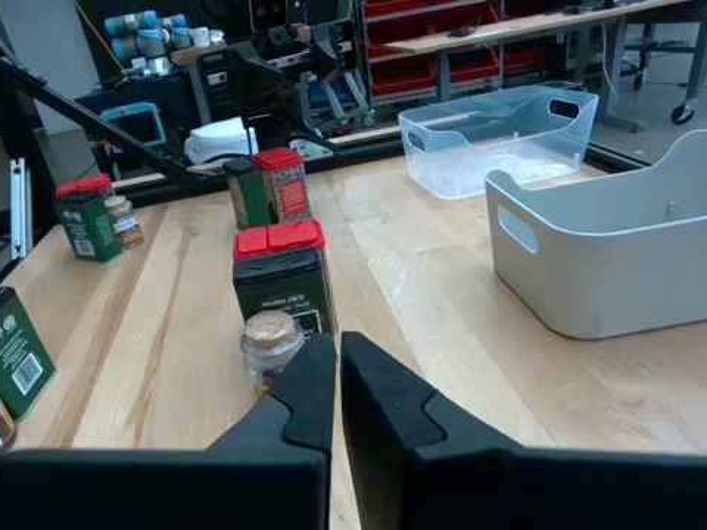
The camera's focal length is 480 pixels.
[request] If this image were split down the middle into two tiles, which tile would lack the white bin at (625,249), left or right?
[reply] left
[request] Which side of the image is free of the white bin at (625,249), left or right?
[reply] left
